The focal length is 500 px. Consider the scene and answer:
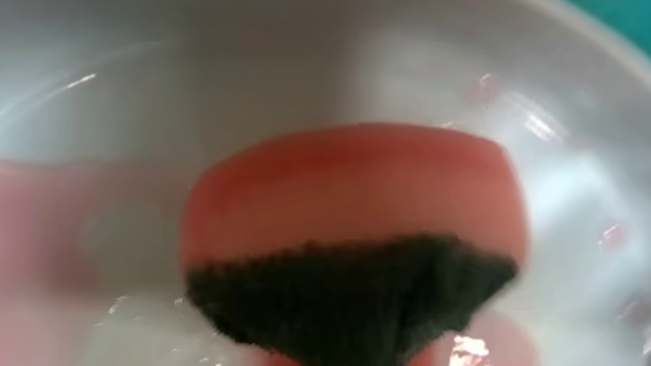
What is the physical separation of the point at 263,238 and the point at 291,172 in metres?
0.014

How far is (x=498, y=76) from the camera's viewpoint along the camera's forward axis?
3.55 inches

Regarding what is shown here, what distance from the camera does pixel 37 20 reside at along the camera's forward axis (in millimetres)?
86

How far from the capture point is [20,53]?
0.289ft

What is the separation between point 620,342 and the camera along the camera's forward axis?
105 millimetres

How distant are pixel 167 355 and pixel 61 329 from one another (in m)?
0.022

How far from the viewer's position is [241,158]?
9.6cm

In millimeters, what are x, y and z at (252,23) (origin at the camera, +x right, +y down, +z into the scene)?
(-12, -27, 88)

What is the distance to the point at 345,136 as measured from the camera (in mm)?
94

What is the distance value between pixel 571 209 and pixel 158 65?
8.2 centimetres

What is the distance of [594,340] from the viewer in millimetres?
105

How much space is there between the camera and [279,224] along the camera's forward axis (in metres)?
0.094

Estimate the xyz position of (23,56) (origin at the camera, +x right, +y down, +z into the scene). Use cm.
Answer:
(-5.0, -2.1, 8.9)

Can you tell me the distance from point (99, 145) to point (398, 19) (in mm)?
58

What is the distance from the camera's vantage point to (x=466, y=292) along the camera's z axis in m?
0.099

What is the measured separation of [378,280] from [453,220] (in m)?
0.019

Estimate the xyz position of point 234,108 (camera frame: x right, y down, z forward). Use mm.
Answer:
(-16, -13, 93)

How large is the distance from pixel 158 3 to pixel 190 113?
18 mm
